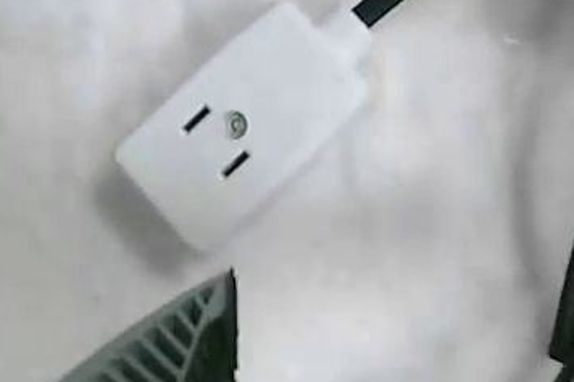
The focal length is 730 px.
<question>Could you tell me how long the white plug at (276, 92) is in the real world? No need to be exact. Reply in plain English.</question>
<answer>The physical length of the white plug at (276, 92) comes to roughly 5cm.</answer>
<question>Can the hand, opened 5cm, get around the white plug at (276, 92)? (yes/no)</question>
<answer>Yes</answer>
